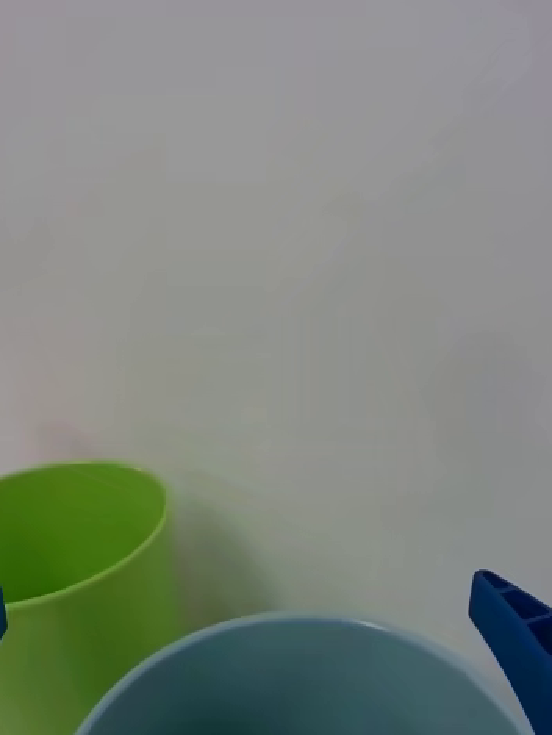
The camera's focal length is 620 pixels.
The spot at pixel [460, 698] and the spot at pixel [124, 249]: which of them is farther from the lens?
the spot at pixel [124, 249]
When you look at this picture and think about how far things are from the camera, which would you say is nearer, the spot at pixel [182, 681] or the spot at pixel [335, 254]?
the spot at pixel [182, 681]
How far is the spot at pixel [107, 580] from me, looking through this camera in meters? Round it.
0.31 m
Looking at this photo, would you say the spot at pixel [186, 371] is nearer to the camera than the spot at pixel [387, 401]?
nope
